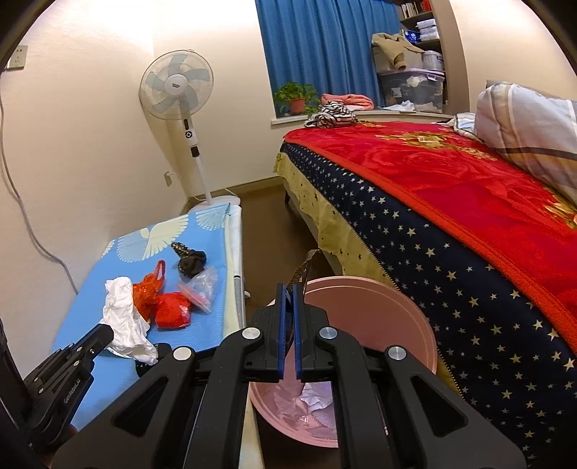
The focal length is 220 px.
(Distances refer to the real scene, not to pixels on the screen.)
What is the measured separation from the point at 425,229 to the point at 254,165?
1491 millimetres

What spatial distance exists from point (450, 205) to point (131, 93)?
4.447ft

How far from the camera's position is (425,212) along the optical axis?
234 millimetres

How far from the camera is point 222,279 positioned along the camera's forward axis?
366 millimetres

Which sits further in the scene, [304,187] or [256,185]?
[256,185]

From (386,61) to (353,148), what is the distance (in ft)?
6.681

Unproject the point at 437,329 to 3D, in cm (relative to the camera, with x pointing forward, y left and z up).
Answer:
(21.4, -18.8, -11.5)

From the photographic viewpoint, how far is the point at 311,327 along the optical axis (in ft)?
0.281

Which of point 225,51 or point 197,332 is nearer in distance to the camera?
point 197,332

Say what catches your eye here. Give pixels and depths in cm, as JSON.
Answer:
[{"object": "pink bin", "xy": [390, 307], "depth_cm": 30.1}]

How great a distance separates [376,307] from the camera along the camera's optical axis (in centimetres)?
32.1

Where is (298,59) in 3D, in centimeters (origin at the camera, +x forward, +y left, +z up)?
(168.4, -10.6, 176.5)

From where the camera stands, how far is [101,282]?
1.336 ft

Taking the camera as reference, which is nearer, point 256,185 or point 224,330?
point 224,330

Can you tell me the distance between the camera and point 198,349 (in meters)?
0.251

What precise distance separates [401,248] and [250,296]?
0.664m

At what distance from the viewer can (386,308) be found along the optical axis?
30.8cm

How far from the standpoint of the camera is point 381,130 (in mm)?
728
